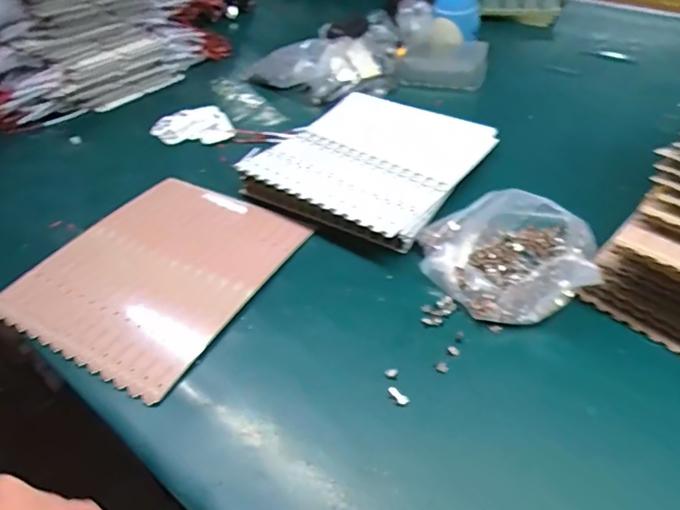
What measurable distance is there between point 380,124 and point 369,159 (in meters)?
0.11

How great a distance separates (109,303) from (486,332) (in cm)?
38.3

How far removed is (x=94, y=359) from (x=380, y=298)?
28.7cm

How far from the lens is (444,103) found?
0.87 meters

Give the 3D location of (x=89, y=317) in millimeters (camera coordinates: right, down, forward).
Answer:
(-253, 63, 499)

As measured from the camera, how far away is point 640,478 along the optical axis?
15.45 inches

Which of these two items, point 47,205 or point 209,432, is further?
point 47,205

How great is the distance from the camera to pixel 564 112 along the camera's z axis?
847 mm

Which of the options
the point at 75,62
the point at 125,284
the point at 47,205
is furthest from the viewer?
the point at 47,205

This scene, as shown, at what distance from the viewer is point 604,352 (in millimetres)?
479

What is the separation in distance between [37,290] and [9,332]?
7.9 centimetres

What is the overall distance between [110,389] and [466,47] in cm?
80.5

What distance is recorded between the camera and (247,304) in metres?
0.52

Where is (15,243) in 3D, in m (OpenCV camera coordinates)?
(-0.675, -0.024, 1.024)

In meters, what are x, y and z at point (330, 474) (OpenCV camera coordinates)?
(-0.007, 0.174, 0.395)

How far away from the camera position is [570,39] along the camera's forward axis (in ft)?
3.27

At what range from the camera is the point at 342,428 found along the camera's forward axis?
42.3 cm

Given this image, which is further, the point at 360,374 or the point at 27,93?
the point at 27,93

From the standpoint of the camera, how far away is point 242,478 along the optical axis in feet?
1.29

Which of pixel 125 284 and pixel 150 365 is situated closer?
pixel 150 365

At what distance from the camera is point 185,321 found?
49.8 cm

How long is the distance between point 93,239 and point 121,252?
47 millimetres

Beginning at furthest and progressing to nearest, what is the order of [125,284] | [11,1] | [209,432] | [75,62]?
[75,62], [11,1], [125,284], [209,432]
